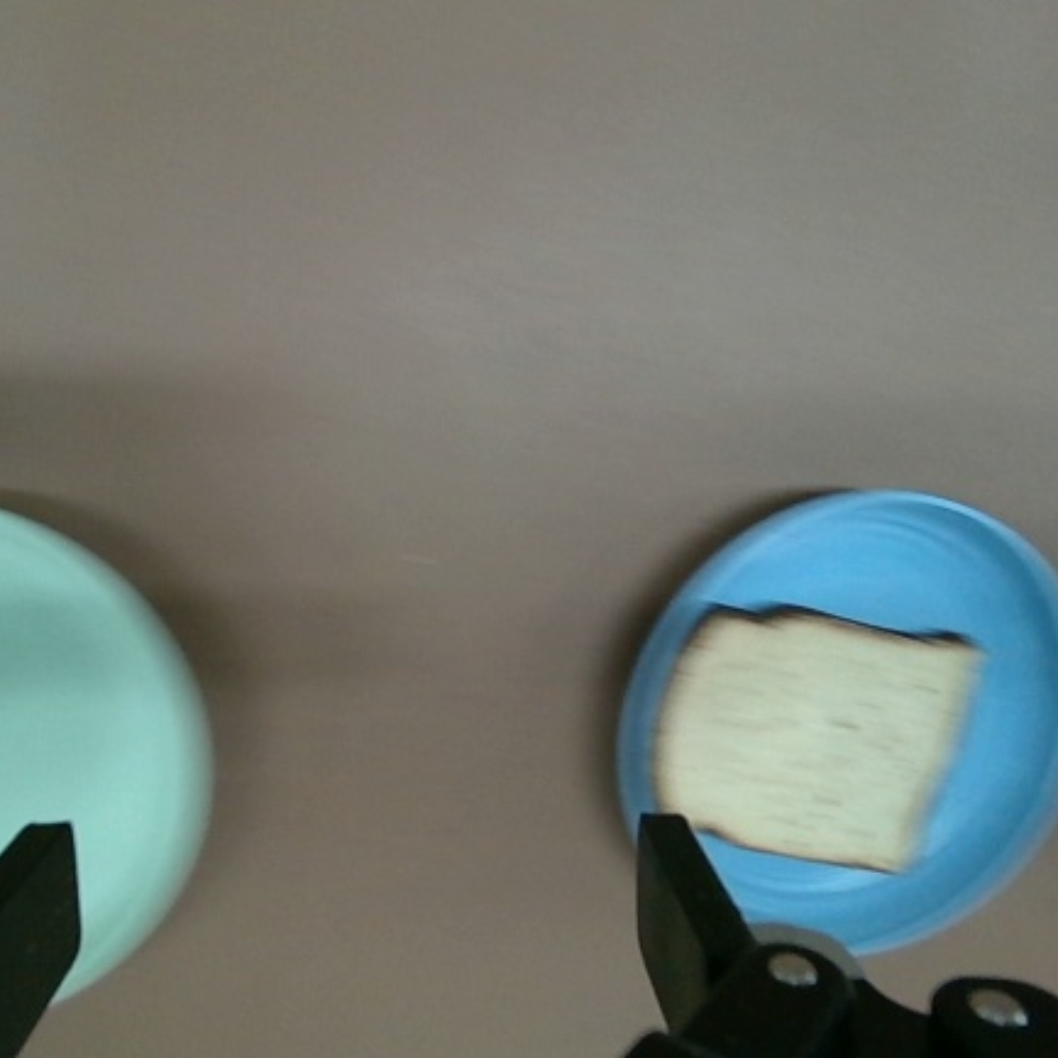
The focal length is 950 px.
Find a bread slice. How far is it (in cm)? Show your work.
Position in the image: (809, 726)
Endpoints: (789, 855), (833, 617)
Span in pixels = sqrt((833 - 789)^2 + (855 - 617)^2) = 242 px
True span ≈ 10.1 cm
Distance from the camera = focal length * true span / span in pixels = 950 * 10.1 / 242 = 39.6 cm
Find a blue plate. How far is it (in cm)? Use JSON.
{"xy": [912, 563], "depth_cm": 39.9}
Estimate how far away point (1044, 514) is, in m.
0.413
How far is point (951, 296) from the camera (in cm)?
38.9
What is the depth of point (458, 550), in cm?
37.1
